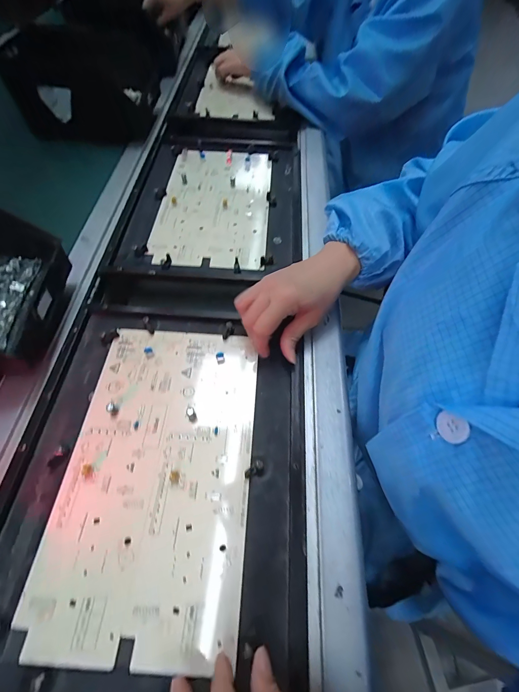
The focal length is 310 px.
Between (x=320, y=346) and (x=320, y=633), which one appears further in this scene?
(x=320, y=346)

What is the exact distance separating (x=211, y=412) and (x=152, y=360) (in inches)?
3.70

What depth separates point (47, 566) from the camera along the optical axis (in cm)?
25.3

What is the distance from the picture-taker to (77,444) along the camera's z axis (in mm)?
305

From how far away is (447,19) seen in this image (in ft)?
1.540

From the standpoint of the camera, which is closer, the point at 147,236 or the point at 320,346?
the point at 320,346

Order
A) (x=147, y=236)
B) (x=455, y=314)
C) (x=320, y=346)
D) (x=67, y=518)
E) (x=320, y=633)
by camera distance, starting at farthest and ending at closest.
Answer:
(x=147, y=236) > (x=320, y=346) > (x=67, y=518) > (x=320, y=633) > (x=455, y=314)

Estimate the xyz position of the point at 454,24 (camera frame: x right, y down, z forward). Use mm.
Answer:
(309, -510, 486)

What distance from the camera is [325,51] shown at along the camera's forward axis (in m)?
0.657

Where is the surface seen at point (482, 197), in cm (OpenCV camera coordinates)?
(15.3, -10.2, 21.0)

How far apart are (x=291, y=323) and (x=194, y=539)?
0.226 m

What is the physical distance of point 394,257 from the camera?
0.328 m

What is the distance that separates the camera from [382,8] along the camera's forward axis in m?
0.492

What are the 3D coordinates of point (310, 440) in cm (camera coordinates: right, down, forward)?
(5.2, 9.6, 31.0)

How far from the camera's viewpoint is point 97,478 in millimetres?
289

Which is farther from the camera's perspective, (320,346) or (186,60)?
(186,60)

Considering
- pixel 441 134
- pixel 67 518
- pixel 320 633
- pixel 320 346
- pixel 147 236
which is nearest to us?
pixel 320 633

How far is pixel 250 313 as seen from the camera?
0.328 metres

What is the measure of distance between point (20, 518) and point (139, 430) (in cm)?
11.8

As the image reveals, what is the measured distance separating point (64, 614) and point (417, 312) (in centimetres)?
35.6

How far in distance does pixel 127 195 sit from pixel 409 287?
1.516 ft

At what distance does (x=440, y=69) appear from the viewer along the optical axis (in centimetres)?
55.3

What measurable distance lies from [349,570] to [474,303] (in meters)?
0.229
